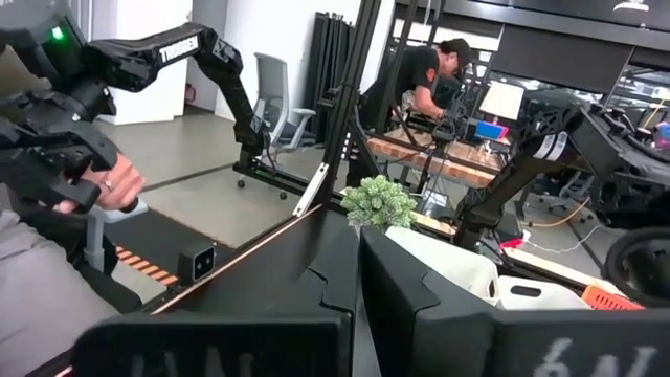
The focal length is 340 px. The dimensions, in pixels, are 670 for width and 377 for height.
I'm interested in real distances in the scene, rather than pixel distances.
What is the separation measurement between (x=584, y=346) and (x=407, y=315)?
28mm

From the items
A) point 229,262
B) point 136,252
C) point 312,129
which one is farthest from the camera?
point 312,129

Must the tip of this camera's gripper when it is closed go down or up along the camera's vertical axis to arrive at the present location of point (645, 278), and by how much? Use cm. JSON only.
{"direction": "down", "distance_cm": 4.5}

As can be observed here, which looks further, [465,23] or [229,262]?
[465,23]

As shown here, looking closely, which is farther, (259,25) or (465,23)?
(465,23)

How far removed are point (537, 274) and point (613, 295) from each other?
14.5cm

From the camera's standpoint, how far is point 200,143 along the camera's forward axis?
3.806 meters

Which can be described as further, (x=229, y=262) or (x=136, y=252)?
(x=136, y=252)

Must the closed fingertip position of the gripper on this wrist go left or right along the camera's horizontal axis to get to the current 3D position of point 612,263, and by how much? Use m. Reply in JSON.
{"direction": "right", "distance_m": 0.207}

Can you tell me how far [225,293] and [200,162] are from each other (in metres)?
3.090

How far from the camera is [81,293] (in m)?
0.697

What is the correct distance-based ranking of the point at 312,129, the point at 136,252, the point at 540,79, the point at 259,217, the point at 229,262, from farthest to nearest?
the point at 540,79
the point at 312,129
the point at 259,217
the point at 136,252
the point at 229,262

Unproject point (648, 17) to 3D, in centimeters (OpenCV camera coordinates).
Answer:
(367.1, -200.6, 396.7)

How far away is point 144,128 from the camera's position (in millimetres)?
3908

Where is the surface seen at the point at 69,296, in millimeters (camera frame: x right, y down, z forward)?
(-530, 216, 674)

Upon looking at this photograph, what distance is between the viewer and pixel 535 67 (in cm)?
460.9

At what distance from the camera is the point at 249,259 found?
22.88 inches

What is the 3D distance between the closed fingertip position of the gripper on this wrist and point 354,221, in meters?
0.618

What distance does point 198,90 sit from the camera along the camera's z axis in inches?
181.68

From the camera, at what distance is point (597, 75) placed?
429.8 centimetres

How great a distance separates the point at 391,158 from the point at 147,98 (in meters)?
3.182

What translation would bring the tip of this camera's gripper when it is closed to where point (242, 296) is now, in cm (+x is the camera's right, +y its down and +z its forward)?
(-14.4, 13.7, 38.2)

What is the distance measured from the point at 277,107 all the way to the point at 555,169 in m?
2.992

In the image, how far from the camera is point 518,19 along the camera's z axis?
463.3 cm

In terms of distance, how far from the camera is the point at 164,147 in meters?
3.503

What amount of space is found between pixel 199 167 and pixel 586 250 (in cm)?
395.8

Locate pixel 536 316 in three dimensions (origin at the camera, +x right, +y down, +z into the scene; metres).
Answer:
(0.021, 0.013, 0.035)
